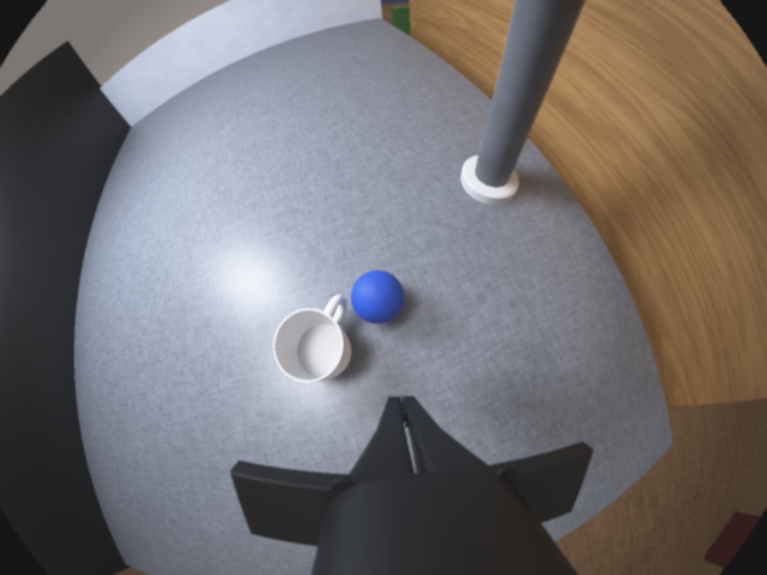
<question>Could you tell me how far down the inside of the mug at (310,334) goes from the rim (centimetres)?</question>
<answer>5.6</answer>
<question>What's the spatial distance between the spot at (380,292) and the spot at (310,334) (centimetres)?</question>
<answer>11.0</answer>
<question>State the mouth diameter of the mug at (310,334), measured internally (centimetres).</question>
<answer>7.3</answer>
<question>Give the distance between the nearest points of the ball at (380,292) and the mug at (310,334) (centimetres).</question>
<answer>0.5</answer>
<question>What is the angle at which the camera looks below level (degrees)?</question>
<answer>70</answer>
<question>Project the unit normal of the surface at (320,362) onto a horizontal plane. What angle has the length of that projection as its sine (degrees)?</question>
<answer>0</answer>
